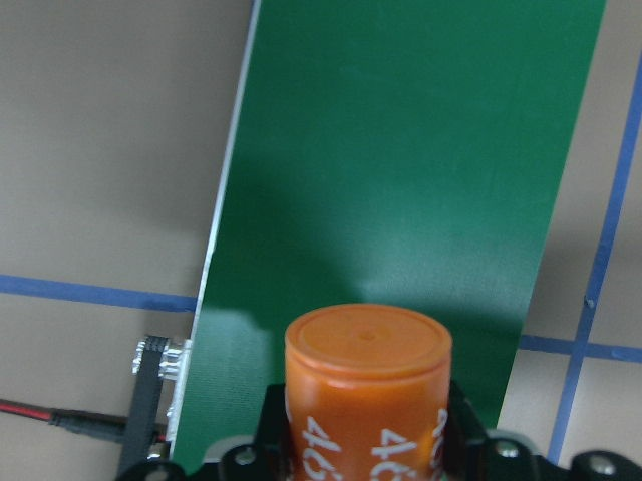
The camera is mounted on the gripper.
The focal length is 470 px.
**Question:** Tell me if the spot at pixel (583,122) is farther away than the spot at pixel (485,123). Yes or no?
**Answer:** yes

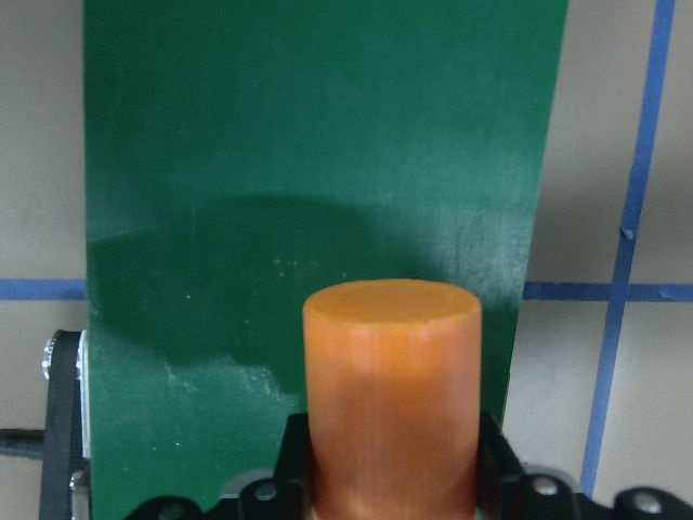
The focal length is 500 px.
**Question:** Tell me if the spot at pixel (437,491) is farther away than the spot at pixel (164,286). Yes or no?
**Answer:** no

